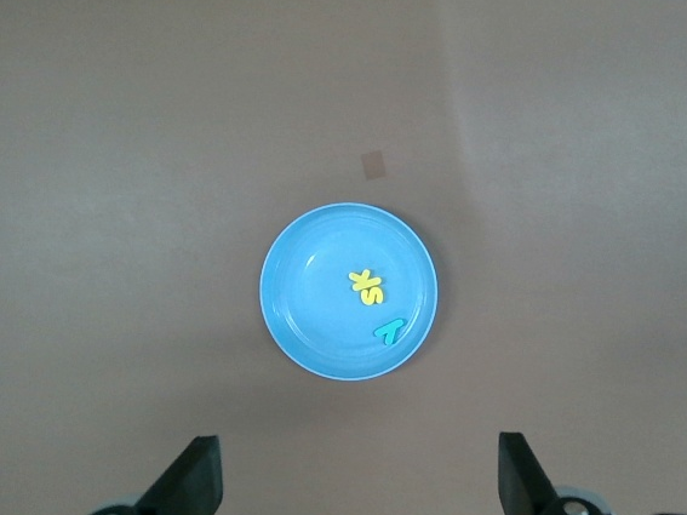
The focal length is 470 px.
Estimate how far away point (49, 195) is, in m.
0.563
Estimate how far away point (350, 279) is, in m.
0.536
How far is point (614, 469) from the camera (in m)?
0.536
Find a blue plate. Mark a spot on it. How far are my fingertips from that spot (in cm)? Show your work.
Where the fingertips would meet: at (362, 443), depth: about 16.4 cm
Blue plate: at (341, 338), depth: about 54.3 cm
Forward = object depth - fingertip depth = 54.3 - 16.4 = 37.9 cm
Right of the fingertips: about -4.8 cm
Down from the fingertips: about 2.2 cm
Distance = sqrt(forward^2 + right^2 + down^2) = sqrt(37.9^2 + (-4.8)^2 + 2.2^2) = 38.3 cm
